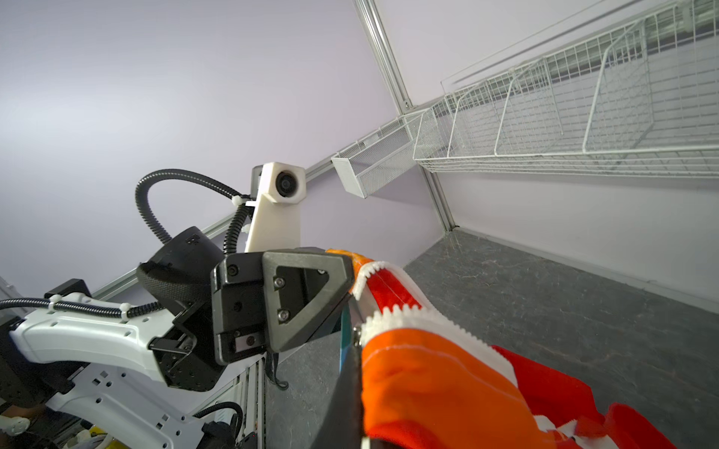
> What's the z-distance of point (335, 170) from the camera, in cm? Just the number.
74.0
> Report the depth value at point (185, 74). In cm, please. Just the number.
57.5
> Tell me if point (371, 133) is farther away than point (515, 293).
Yes
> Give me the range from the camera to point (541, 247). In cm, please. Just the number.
60.8
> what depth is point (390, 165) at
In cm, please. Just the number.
62.8
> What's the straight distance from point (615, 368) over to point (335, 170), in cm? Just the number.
67.1
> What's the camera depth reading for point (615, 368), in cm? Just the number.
35.9
